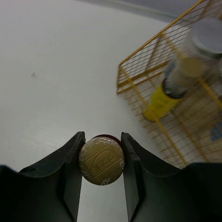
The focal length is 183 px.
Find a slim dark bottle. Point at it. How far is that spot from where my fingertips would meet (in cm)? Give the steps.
Where the fingertips would meet: at (102, 135), depth ≈ 14.9 cm
Slim dark bottle: at (101, 160), depth ≈ 11.0 cm
Forward = object depth − fingertip depth = 11.0 − 14.9 = -3.9 cm
Right of the fingertips ≈ -0.1 cm
Down from the fingertips ≈ 1.0 cm
Straight-line distance = √(forward² + right² + down²) = √((-3.9)² + (-0.1)² + 1.0²) = 4.0 cm
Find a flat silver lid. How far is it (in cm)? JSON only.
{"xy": [208, 34], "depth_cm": 23.1}
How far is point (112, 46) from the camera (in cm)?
45.1
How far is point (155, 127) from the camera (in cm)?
37.9
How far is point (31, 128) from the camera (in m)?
0.380
